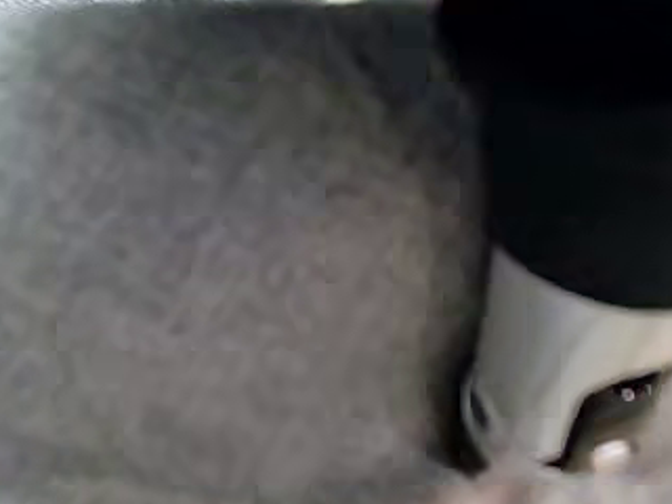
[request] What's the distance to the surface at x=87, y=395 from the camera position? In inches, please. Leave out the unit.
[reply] 4
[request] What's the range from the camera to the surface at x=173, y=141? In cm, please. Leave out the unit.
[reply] 9
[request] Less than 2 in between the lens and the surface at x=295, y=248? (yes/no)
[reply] no
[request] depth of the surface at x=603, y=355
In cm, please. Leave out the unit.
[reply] 7
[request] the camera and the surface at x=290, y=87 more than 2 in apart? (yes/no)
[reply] yes
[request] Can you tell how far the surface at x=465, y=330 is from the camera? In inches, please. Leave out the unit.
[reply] 4
